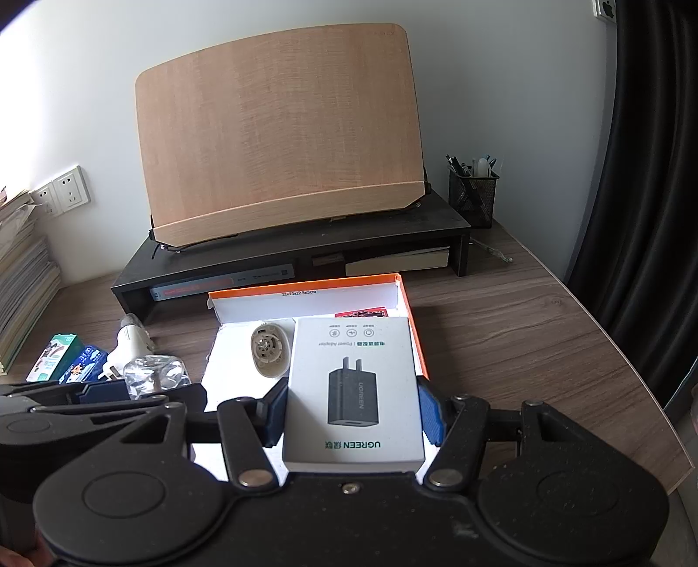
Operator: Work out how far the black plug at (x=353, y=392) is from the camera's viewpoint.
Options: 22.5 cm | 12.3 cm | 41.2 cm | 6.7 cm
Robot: 12.3 cm
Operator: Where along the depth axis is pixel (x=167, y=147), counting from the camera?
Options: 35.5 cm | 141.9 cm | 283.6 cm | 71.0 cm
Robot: 35.5 cm
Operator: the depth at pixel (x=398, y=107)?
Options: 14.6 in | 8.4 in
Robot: 14.6 in
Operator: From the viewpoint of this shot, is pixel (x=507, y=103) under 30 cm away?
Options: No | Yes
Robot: No
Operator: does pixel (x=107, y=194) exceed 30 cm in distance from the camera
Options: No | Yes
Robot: Yes
